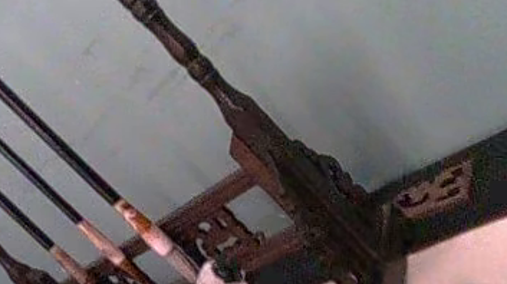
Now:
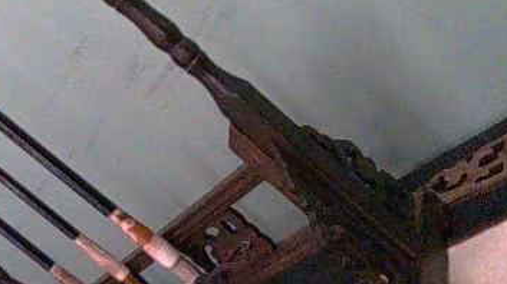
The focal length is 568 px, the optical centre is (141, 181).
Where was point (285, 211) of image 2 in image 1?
[268, 213]
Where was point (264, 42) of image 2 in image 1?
[262, 60]
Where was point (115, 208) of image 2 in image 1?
[119, 198]
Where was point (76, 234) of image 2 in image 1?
[80, 219]
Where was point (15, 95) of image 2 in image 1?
[22, 85]
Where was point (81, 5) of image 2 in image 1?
[97, 9]
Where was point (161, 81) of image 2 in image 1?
[164, 85]
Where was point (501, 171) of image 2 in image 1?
[458, 193]
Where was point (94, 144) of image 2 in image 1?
[93, 137]
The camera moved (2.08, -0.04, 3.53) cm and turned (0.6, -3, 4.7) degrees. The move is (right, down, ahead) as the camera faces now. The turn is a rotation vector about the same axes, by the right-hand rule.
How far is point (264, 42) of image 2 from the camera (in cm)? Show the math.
Same point in image 1: (262, 60)
Lens distortion: small
Without the rotation = (262, 60) rotated by (-0.6, 3, -4.7) degrees = (283, 54)
Parallax in x = 283 - 264 = 19 px
Pixels from centre = 283 - 141 = 142 px
Depth = (focal length * move right - pixels from centre * move ahead) / parallax = (568 * 2.08 - 142 * 3.53) / 19 = (1181.44 - 501.26) / 19 = 680.18 / 19 = 35.8 cm
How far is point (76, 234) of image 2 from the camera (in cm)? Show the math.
Same point in image 1: (80, 219)
Lens distortion: small
Without the rotation = (80, 219) rotated by (-0.6, 3, -4.7) degrees = (113, 228)
Parallax in x = 113 - 76 = 37 px
Pixels from centre = 113 - 141 = -28 px
Depth = (focal length * move right - pixels from centre * move ahead) / parallax = (568 * 2.08 - (-28) * 3.53) / 37 = (1181.44 - (-98.84)) / 37 = 1280.28 / 37 = 34.6 cm
